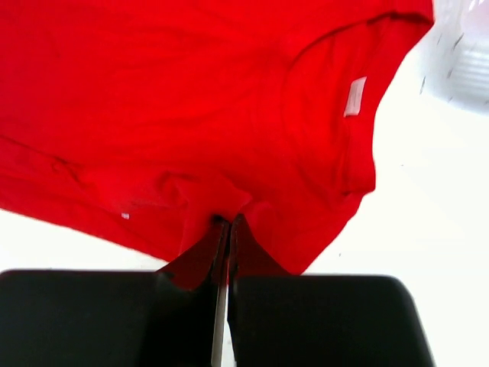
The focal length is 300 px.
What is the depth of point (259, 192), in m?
0.258
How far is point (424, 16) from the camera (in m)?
0.227
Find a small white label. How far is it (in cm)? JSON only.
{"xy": [354, 95], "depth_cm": 24.1}
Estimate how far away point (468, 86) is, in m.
0.255
